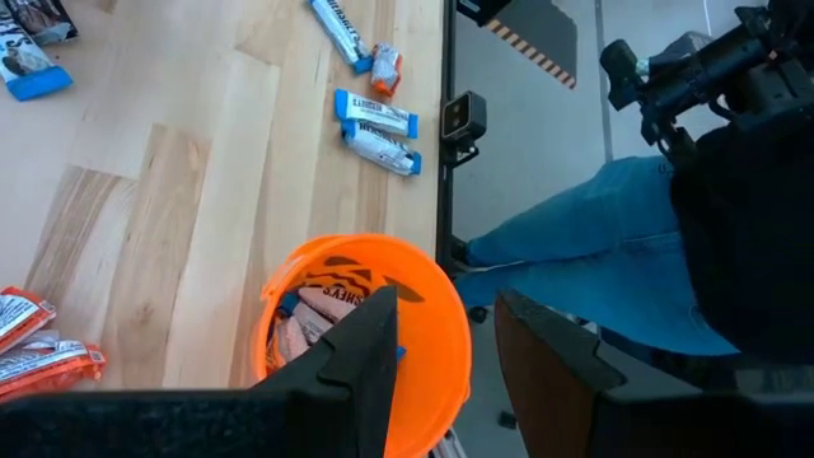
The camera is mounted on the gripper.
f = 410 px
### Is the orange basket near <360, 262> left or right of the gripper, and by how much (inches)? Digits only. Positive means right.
-1.9

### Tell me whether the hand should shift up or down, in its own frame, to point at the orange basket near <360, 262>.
down

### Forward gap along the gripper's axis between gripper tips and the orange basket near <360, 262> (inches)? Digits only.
7.6

